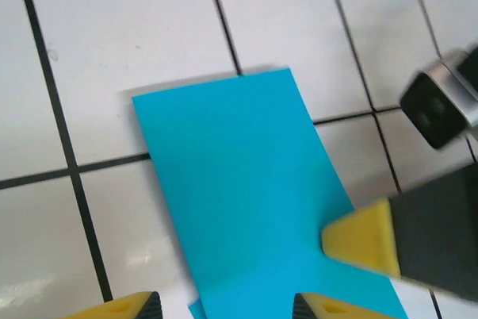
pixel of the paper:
(240, 198)
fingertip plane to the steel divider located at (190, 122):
Not in the image.
